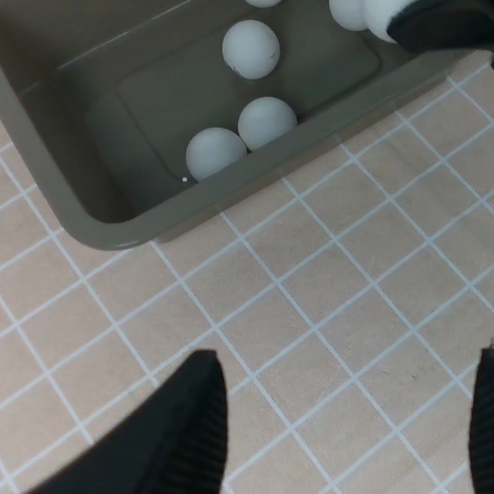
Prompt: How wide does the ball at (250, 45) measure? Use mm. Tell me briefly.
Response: The ball at (250, 45): about 39 mm.

